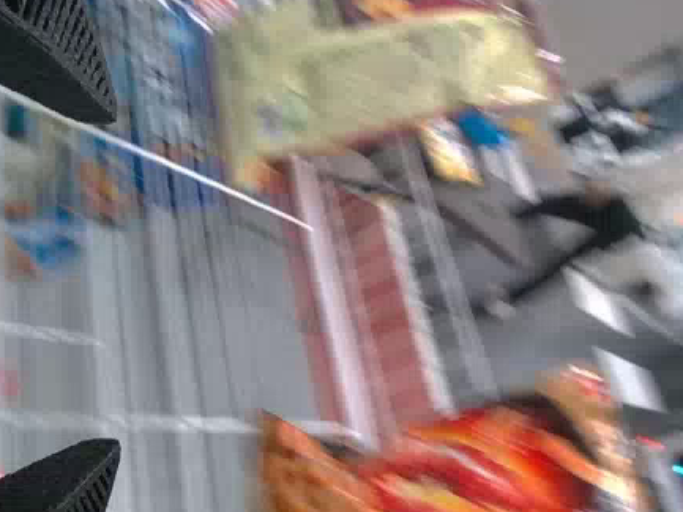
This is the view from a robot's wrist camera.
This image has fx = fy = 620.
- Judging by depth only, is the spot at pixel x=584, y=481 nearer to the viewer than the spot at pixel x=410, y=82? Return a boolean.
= True
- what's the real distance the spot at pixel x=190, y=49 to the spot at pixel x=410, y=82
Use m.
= 0.208
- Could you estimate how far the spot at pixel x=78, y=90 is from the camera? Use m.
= 0.135
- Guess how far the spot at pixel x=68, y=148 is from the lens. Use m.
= 0.501
